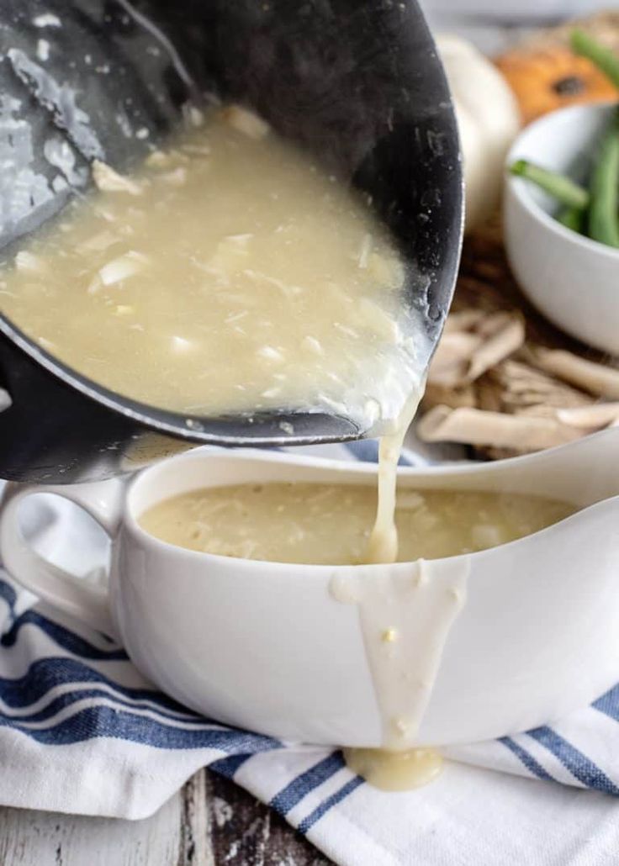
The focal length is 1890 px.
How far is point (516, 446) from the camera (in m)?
0.676
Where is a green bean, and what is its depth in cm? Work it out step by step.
Pixel: (552, 183)
Edge pixels: (514, 163), (588, 203)
Span in the image = sqrt((588 - 514)**2 + (203 - 163)**2) = 84 px
Physical span ~ 3.3 cm
Depth = focal length * physical span / span in the image = 1890 * 3.3 / 84 = 74.2 cm
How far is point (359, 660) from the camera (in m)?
0.540
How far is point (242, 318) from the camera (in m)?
0.525
